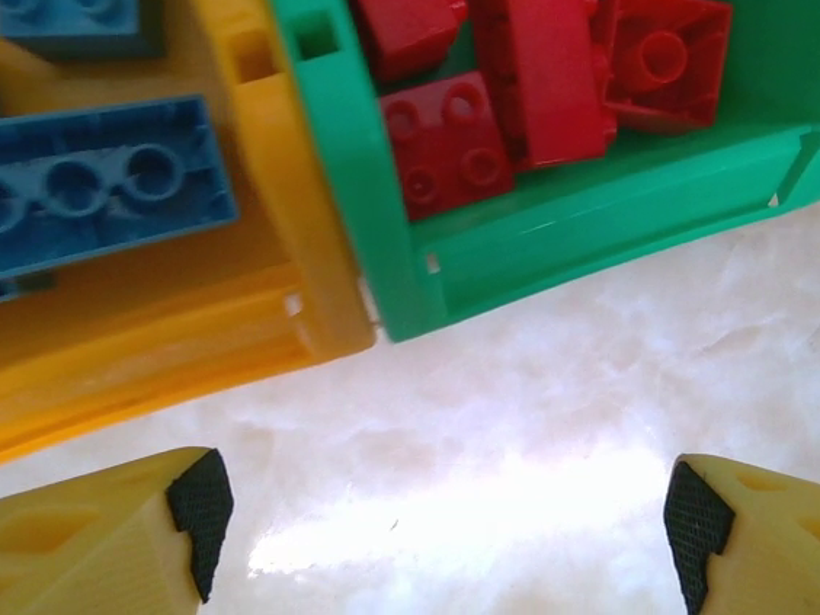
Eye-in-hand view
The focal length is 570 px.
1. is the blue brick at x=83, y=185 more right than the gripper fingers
no
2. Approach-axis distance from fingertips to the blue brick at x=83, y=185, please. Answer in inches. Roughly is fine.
2 inches along the approach axis.
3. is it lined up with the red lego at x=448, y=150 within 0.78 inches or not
no
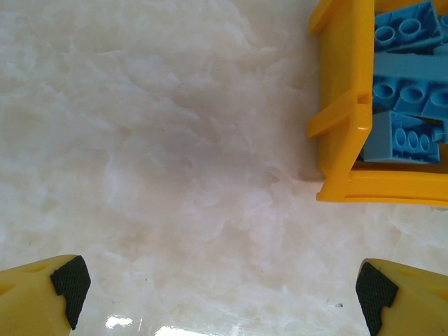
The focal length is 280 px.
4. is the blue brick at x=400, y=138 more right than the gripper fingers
yes
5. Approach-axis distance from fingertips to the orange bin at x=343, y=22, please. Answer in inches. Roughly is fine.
5 inches along the approach axis.
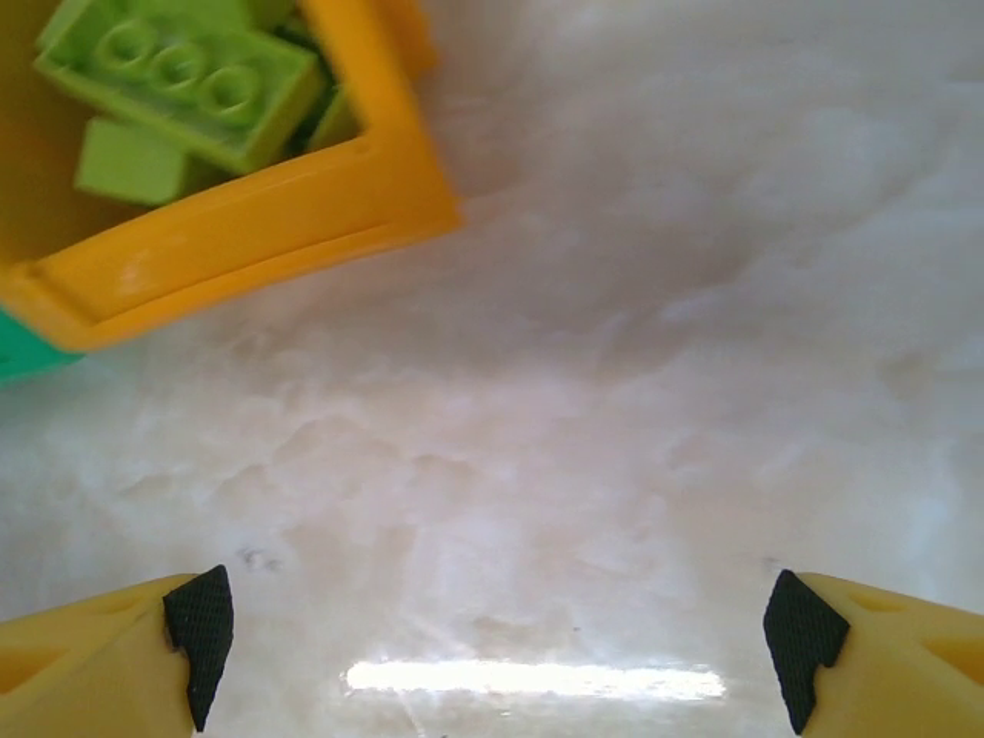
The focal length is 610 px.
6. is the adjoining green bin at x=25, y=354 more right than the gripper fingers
no
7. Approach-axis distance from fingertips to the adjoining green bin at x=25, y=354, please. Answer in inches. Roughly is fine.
3 inches along the approach axis.
